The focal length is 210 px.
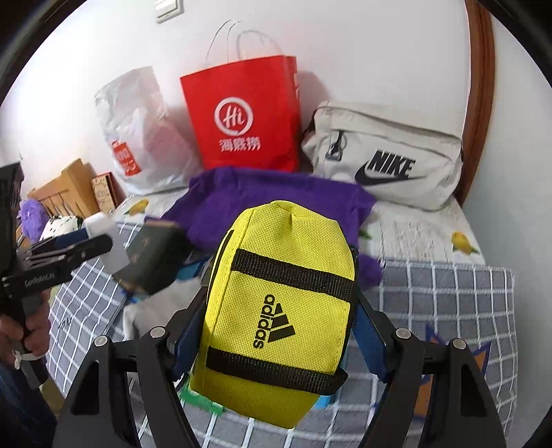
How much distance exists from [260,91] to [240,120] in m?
0.07

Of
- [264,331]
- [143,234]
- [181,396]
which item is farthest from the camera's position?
[143,234]

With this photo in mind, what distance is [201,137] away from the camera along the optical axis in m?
0.43

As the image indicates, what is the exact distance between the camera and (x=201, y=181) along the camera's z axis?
0.43m

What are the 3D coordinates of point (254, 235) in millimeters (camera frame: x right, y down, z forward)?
(-12, 1, 100)

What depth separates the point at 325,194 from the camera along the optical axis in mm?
394

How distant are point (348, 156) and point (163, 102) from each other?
0.43 meters

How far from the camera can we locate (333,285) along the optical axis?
0.313 feet

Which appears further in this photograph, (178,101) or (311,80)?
(178,101)

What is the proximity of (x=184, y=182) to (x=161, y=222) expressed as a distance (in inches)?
8.16

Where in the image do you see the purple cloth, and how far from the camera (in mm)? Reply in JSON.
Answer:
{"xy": [262, 196], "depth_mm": 419}

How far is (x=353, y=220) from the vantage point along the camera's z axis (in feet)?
1.03

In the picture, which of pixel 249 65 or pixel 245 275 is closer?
pixel 245 275

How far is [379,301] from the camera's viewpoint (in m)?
0.24

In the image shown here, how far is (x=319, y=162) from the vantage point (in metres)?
0.40

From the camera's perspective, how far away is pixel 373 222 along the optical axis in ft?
1.15

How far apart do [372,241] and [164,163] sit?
0.47 metres

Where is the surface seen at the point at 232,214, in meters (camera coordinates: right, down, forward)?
(-0.091, -0.038, 0.389)
